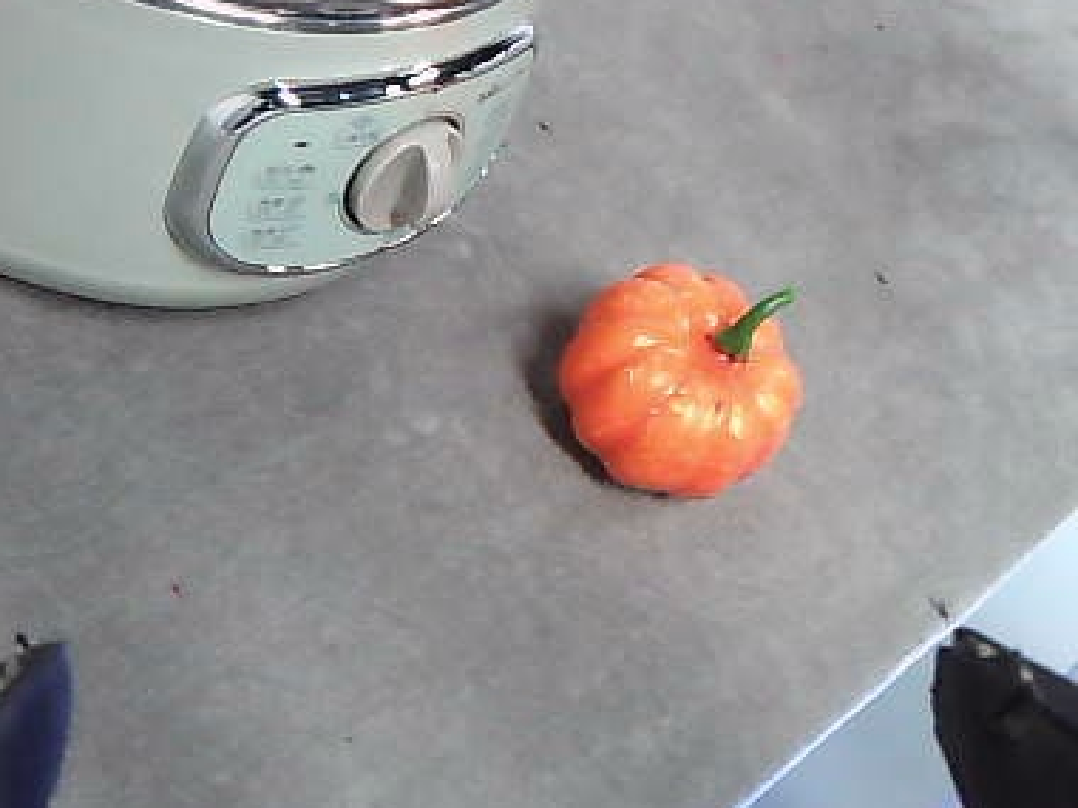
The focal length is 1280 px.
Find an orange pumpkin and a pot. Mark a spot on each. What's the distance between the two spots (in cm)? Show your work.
Orange pumpkin: at (679, 381), depth ≈ 42.9 cm
Pot: at (157, 21), depth ≈ 30.6 cm
Gap across the image ≈ 16.2 cm
Depth gap = 42.9 - 30.6 = 12.3 cm
Total distance = √(gap across the image² + depth gap²) = √(16.2² + 12.3²) = 20.3 cm
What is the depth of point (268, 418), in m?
0.414
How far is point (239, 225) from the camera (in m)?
0.356
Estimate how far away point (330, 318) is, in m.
0.445
